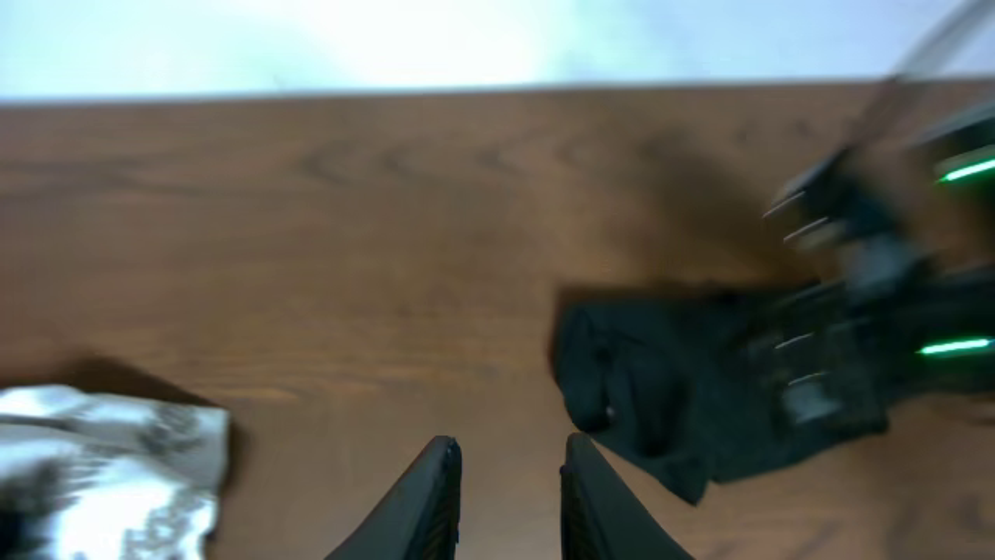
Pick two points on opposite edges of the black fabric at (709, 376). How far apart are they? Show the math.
Physical size ≈ 18.0 cm
Edge pixels: (680, 300), (748, 475)
Size in the image = √((748 - 680)² + (475 - 300)²) = 188 px
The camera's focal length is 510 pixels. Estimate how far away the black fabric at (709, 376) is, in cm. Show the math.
Depth = focal length × physical size / size in the image = 510 × 18.0 / 188 = 48.8 cm
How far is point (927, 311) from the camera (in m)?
0.23
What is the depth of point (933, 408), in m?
0.53
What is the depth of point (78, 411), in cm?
36.7
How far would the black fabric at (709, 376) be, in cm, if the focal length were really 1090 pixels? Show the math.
Depth = focal length × physical size / size in the image = 1090 × 18.0 / 188 = 104.4 cm
